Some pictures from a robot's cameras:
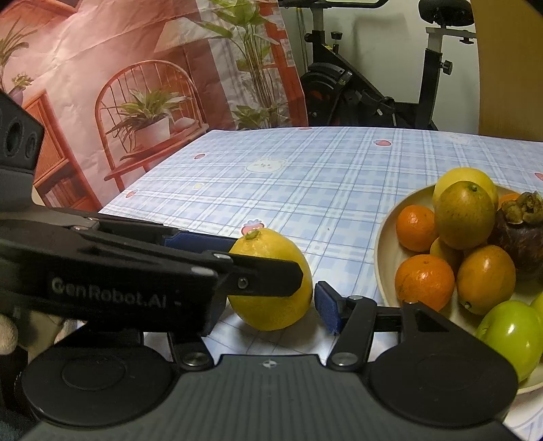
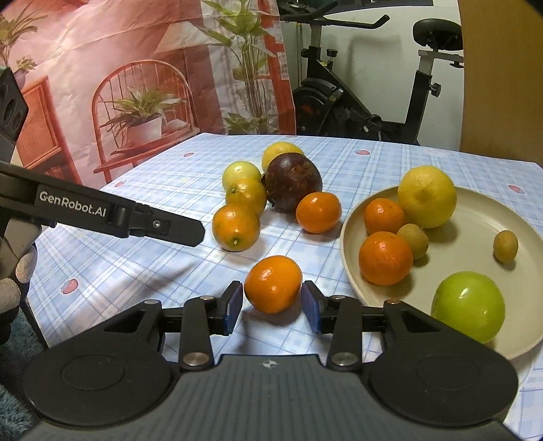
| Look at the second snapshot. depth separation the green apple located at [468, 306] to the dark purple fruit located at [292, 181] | 14 cm |
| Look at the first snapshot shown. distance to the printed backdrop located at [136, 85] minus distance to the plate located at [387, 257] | 56 cm |
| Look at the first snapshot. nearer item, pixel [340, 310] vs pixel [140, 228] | Pixel [340, 310] |
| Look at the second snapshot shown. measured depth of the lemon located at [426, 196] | 17 cm |
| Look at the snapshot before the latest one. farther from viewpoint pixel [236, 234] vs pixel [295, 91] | Pixel [295, 91] |
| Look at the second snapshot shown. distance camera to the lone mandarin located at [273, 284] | 13 cm |
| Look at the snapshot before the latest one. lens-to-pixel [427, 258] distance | 13 cm |
